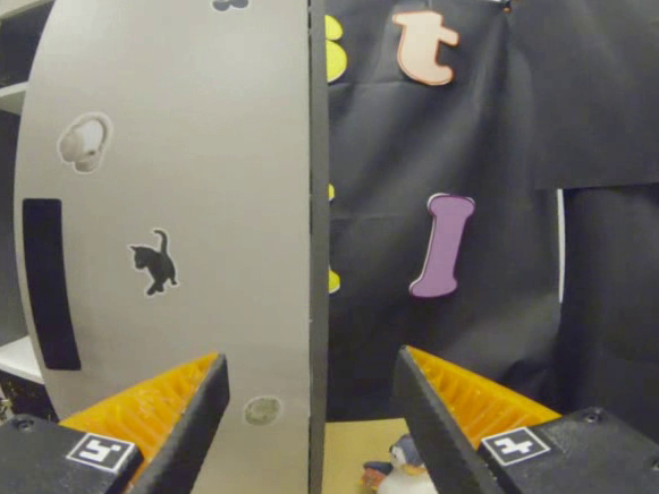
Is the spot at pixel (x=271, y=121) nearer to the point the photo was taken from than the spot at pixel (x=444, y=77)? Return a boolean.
true
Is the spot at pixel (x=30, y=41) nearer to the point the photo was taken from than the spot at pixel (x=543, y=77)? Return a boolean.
true
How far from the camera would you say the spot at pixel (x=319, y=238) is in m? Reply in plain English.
The picture puts the spot at pixel (x=319, y=238) at a depth of 0.351 meters.
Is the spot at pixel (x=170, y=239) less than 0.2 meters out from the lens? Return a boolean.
false
